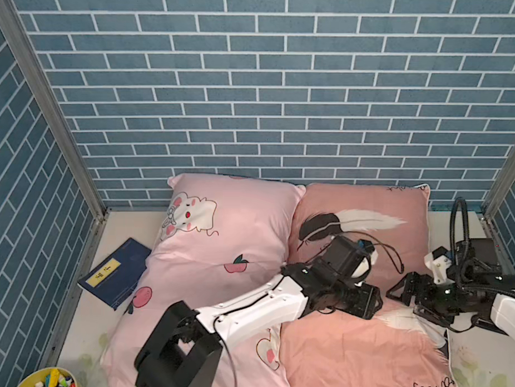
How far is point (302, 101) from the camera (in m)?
1.000
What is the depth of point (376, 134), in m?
1.071
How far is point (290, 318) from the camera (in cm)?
63.9
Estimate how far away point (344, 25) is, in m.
0.866
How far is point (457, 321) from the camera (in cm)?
90.1
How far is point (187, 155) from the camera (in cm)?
112.8
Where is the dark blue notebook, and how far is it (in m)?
(115, 280), 1.061 m
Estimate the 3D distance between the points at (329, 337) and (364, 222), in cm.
36.1
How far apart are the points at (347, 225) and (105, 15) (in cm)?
72.9
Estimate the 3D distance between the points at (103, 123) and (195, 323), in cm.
73.8
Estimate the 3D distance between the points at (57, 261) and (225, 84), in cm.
61.8
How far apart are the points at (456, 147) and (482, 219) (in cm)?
27.1
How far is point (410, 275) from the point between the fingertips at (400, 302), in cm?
9.9
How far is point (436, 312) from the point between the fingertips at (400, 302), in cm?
10.4
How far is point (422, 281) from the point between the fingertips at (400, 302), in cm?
11.1
